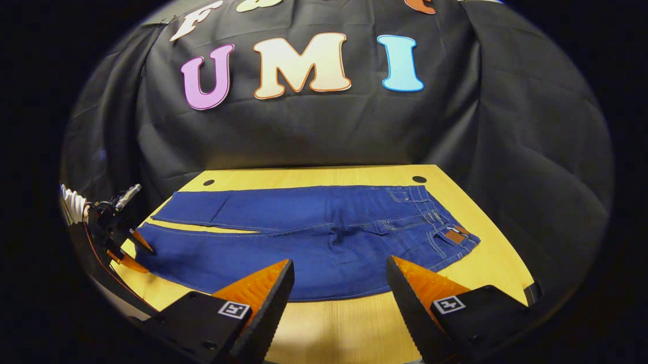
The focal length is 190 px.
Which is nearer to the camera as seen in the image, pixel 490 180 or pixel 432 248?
pixel 432 248

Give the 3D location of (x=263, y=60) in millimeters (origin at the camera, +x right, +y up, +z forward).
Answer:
(-240, 514, 529)

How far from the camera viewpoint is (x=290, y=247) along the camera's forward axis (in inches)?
14.75

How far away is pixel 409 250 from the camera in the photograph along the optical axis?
33.9 cm

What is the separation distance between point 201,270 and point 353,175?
0.61m

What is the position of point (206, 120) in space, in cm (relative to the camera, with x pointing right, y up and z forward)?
(-51.1, 29.5, 63.8)

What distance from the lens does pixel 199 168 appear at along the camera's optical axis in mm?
761

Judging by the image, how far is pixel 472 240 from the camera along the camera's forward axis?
320 millimetres

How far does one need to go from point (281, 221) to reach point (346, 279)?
23.1 cm

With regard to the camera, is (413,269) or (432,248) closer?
(413,269)

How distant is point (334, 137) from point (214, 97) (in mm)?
540

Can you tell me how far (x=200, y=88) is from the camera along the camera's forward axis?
55.5 centimetres

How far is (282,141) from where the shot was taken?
0.71 m

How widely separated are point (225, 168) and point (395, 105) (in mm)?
793

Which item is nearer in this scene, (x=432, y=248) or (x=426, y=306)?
(x=426, y=306)

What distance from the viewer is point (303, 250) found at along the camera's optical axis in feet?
1.20

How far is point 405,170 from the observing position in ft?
2.40
